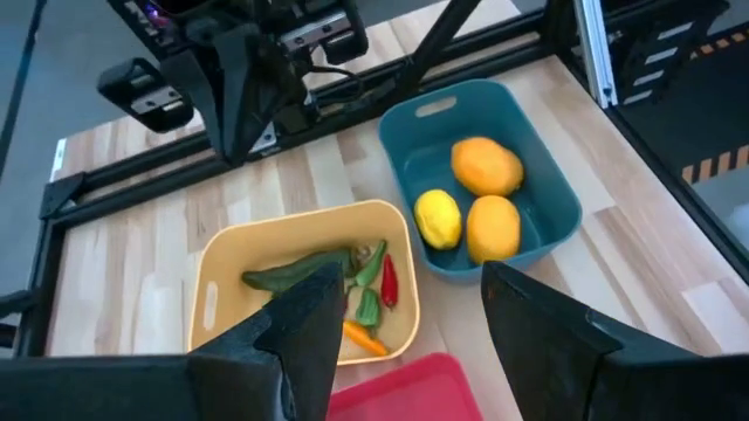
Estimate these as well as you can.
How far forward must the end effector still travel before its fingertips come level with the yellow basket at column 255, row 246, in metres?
approximately 0.267 metres
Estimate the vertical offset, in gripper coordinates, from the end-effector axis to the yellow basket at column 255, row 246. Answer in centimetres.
11.2 centimetres down
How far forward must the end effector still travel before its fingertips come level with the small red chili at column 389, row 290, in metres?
approximately 0.241 metres
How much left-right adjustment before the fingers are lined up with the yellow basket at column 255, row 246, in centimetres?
14.0 centimetres to the left
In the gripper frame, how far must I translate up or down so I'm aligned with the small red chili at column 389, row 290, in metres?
0.149 metres down
